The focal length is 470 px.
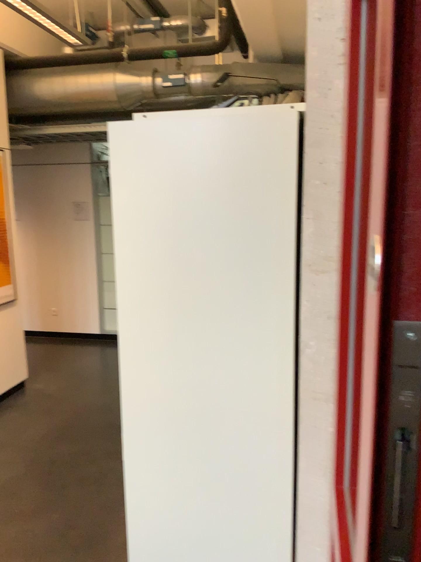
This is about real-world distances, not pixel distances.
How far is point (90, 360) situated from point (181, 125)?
13.6ft

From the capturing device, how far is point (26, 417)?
12.1 feet

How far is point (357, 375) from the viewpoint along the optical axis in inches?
37.1

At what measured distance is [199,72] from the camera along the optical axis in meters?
4.03

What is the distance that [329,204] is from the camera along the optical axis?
1019 millimetres

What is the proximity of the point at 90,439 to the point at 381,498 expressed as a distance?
3.21 metres

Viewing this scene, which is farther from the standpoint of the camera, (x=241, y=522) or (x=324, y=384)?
(x=241, y=522)

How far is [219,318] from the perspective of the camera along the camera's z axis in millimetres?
1265

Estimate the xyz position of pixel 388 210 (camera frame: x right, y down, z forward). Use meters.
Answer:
(0.18, -0.06, 0.47)

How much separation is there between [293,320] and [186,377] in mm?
350

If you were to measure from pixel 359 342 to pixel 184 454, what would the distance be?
0.72 m

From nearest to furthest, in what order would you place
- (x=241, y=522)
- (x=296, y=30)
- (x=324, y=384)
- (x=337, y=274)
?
(x=337, y=274)
(x=324, y=384)
(x=241, y=522)
(x=296, y=30)

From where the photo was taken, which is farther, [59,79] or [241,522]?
[59,79]

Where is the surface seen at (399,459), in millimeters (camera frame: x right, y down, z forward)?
(186, 180, 458)

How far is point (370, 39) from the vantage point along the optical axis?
0.82 m

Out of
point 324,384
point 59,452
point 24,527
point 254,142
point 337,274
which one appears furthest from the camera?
point 59,452

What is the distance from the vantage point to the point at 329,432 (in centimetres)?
109

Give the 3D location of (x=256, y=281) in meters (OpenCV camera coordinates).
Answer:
(0.12, 0.02, 1.23)

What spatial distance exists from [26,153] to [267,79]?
2587 mm

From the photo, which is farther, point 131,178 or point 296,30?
point 296,30

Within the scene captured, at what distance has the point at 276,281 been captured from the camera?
47.7 inches

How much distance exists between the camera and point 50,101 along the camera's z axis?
13.8ft

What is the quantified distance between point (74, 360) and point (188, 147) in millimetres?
4178
